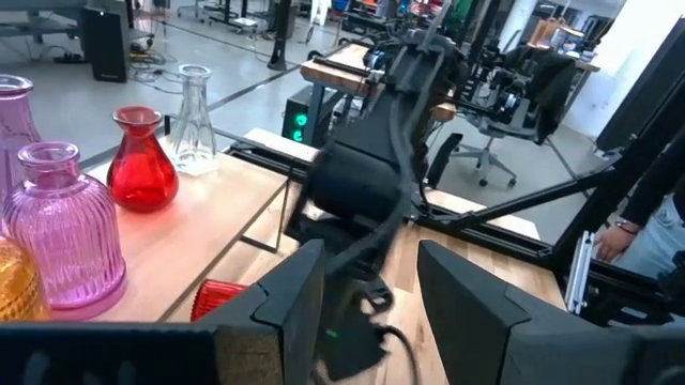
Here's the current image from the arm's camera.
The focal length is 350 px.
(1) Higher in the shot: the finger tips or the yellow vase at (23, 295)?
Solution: The finger tips
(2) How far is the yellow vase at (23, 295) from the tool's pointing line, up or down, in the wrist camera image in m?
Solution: Down: 0.055 m
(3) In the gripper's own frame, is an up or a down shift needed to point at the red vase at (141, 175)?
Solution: Down
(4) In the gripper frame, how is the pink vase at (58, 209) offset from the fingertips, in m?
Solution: Left: 0.193 m, down: 0.027 m and forward: 0.105 m
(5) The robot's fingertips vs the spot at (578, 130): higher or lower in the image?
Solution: Lower
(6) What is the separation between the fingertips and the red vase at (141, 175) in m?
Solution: About 0.332 m
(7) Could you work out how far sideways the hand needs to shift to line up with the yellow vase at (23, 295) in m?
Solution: Left: 0.178 m
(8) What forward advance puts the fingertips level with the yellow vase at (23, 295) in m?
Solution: About 0.053 m
